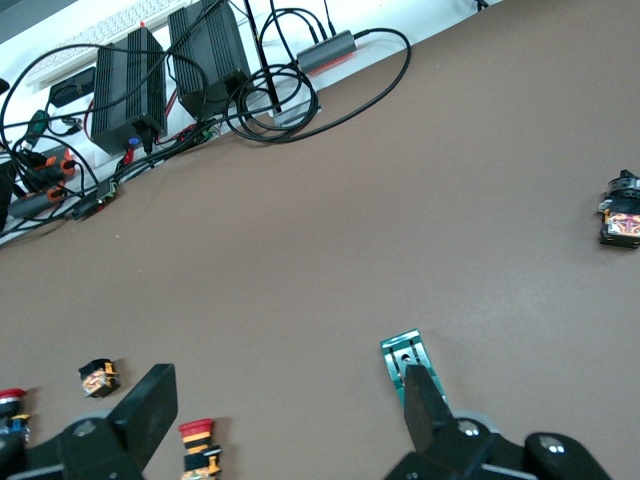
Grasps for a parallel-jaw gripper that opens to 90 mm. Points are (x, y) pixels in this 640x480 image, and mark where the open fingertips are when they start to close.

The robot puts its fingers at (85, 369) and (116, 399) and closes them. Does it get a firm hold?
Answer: Yes

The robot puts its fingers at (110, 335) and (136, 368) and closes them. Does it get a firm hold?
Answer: No

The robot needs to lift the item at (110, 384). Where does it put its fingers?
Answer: [[81, 392], [130, 366]]

